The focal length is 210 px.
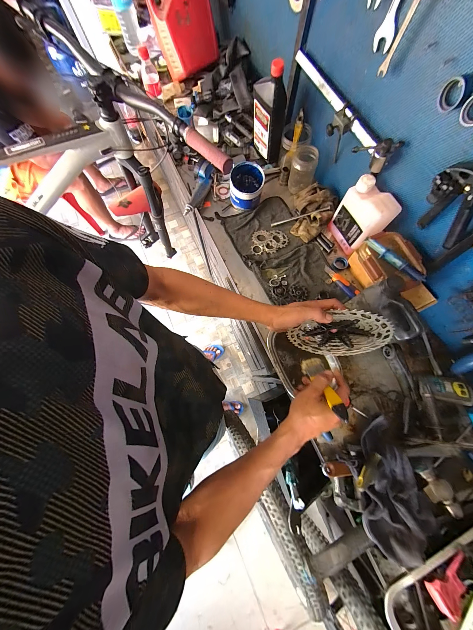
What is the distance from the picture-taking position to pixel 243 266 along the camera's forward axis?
642 mm

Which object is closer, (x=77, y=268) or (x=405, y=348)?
(x=77, y=268)

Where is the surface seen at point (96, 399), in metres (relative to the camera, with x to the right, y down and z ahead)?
(-0.124, 0.074, 0.188)

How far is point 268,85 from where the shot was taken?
1.800 feet

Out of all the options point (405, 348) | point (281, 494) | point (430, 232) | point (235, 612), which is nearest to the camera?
point (430, 232)

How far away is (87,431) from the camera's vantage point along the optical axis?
0.556ft

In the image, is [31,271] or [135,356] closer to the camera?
[31,271]

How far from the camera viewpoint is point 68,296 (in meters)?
0.198

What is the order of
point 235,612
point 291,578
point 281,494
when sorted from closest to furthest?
1. point 281,494
2. point 291,578
3. point 235,612

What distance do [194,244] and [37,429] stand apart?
5.300 ft

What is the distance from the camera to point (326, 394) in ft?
1.218

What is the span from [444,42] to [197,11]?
0.794 metres

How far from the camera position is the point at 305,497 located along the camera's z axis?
57.7cm

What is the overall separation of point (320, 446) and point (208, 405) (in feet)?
1.056

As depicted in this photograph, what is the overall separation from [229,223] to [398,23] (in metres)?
0.488

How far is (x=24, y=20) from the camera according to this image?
1.680 ft

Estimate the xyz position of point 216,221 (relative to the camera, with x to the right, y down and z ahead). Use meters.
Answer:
(-0.065, -0.305, 0.690)

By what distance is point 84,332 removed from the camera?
0.194 metres

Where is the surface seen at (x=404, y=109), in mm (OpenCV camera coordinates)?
(330, -403, 418)

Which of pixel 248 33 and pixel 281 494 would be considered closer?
pixel 281 494

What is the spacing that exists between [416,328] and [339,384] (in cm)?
18.2

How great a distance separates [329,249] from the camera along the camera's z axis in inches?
25.31

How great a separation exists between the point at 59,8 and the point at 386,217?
101.21 inches
